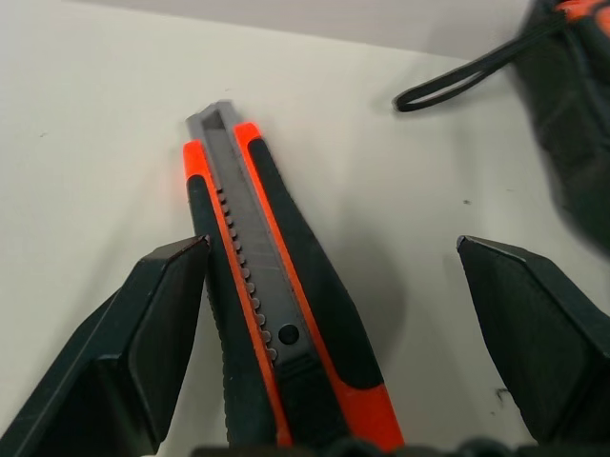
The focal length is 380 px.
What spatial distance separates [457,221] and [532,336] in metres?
0.059

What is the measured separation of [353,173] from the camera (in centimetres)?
13.4

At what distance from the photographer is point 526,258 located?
2.98 inches

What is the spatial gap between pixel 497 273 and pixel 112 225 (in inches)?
4.27

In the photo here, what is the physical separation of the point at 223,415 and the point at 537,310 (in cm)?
7.6

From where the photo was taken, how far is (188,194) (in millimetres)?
117

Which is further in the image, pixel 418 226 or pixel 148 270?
pixel 418 226

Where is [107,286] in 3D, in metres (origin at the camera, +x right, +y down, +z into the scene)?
(-0.057, 0.016, 0.106)

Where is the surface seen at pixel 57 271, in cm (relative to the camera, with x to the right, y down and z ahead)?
(-7.2, 1.2, 10.8)

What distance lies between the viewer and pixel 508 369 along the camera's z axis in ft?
0.260

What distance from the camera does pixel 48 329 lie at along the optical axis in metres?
0.099

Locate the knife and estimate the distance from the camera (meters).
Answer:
(272, 306), 0.091 meters

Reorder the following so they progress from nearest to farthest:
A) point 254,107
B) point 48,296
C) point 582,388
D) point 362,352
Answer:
1. point 582,388
2. point 362,352
3. point 48,296
4. point 254,107

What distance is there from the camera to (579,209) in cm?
11.8

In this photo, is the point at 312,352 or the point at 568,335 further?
the point at 312,352

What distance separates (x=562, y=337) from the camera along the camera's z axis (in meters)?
0.063

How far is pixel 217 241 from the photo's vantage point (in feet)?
0.342

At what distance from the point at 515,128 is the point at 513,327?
100 millimetres
